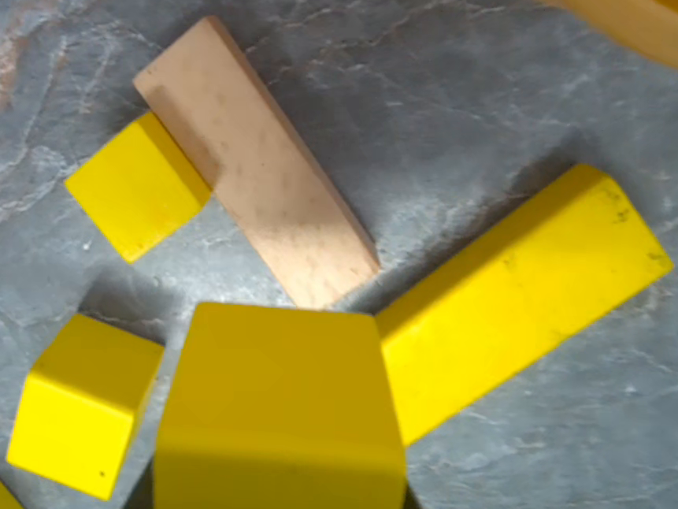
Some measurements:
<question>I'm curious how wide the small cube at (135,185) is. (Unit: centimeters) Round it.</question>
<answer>3 cm</answer>
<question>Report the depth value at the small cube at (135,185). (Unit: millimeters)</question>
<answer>127 mm</answer>
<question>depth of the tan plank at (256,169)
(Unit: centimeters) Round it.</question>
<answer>13 cm</answer>
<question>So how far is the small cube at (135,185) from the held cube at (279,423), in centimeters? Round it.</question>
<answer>7 cm</answer>
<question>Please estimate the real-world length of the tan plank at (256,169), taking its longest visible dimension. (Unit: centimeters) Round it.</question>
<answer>7 cm</answer>
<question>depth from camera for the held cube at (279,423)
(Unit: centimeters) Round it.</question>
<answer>7 cm</answer>
